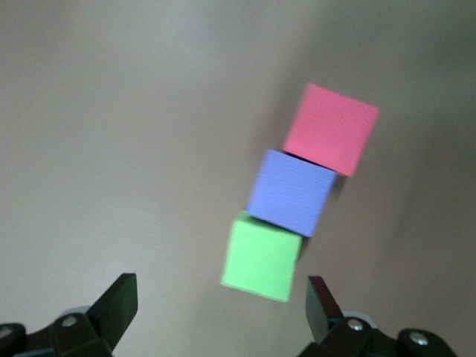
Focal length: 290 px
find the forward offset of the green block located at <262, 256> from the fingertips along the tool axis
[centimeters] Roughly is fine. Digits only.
9
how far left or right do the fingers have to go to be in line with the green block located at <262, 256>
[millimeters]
right: 30
